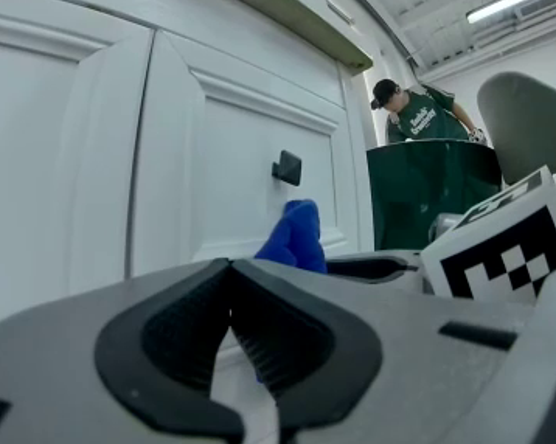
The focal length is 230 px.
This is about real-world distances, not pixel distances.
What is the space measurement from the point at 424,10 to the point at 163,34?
3863 mm

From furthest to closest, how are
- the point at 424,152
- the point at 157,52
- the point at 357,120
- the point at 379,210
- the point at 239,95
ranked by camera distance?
the point at 379,210 → the point at 424,152 → the point at 357,120 → the point at 239,95 → the point at 157,52

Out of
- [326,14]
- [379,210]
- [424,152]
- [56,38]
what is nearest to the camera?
[56,38]

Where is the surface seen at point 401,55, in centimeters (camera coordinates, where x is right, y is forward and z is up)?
(210.7, 299.2, 245.0)

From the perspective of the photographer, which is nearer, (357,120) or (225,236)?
(225,236)

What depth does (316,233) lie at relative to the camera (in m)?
0.209

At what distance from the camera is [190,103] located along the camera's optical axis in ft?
0.505

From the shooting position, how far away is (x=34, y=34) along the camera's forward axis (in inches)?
2.64

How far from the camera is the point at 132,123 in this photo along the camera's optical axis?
0.126 meters

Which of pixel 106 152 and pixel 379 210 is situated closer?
pixel 106 152

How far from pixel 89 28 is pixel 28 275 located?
17.2 cm

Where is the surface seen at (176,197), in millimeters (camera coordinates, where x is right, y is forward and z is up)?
(-70, 154, 15)

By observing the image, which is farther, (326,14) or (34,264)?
(326,14)

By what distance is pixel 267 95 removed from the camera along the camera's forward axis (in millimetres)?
213

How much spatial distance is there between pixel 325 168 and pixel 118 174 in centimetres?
23.9

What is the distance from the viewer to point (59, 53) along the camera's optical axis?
8.5 cm

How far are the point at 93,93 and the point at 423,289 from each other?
23.7 centimetres

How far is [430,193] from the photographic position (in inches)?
29.76

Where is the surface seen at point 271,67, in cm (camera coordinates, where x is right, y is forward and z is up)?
(-0.2, 22.0, 16.7)

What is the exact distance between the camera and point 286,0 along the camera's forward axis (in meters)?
0.201

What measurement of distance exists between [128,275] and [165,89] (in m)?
0.134

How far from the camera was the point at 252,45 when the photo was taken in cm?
20.1

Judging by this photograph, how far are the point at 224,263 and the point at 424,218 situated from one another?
2.917 feet
